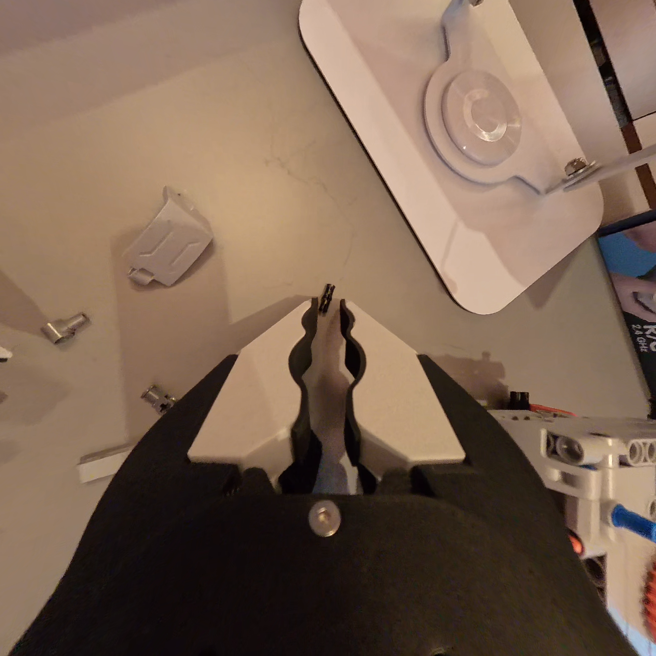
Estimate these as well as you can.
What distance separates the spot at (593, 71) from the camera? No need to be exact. Maybe 0.23 metres.
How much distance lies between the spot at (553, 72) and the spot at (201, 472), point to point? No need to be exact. I'd say 0.35 metres.
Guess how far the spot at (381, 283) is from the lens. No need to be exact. It's about 0.17 metres away.
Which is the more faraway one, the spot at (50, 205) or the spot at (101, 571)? I'd go with the spot at (50, 205).
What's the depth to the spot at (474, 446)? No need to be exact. I'd say 0.07 metres.
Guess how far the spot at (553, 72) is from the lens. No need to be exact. It's 0.22 metres away.
